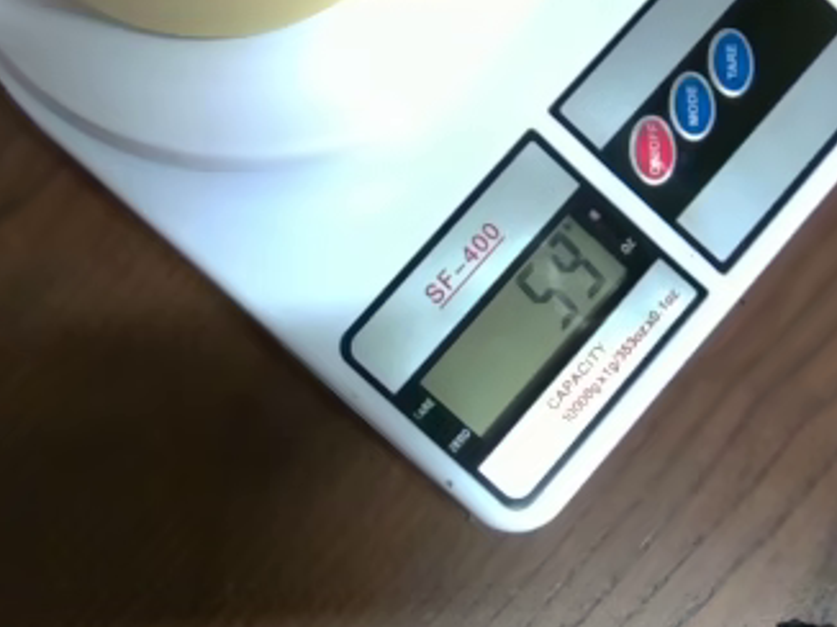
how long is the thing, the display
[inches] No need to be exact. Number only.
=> 2
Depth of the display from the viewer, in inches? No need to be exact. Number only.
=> 7
